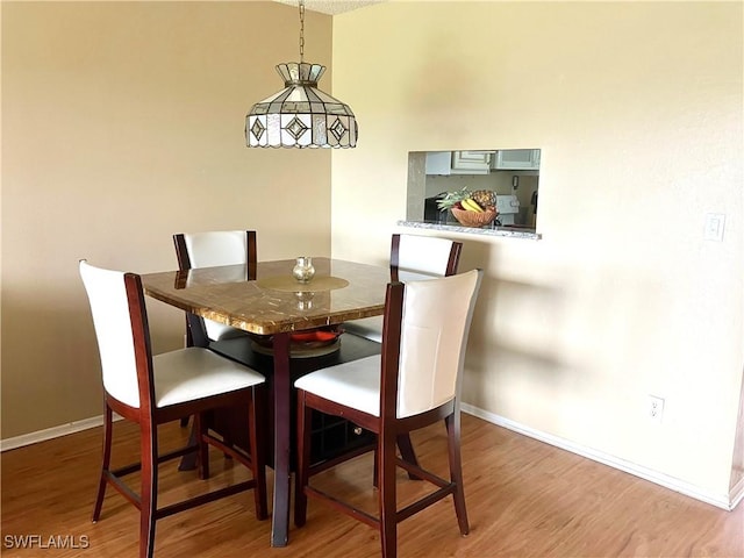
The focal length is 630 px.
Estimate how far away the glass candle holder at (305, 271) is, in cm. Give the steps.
Opposite edges: (303, 256), (303, 282)
Physical span ≈ 10.7 cm
Span in pixels = 282 - 256 = 26 px
Depth = focal length · physical span / span in pixels = 630 · 10.7 / 26 = 259.3 cm
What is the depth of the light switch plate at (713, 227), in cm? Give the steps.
Opposite edges: (714, 212), (714, 241)
Physical span ≈ 11.0 cm
Span in pixels = 241 - 212 = 29 px
Depth = focal length · physical span / span in pixels = 630 · 11.0 / 29 = 239.0 cm
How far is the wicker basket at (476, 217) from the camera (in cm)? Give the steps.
Opposite edges: (451, 212), (496, 215)
Physical span ≈ 23.2 cm
Span in pixels = √((496 - 451)² + (215 - 212)²) = 45 px
Depth = focal length · physical span / span in pixels = 630 · 23.2 / 45 = 324.8 cm
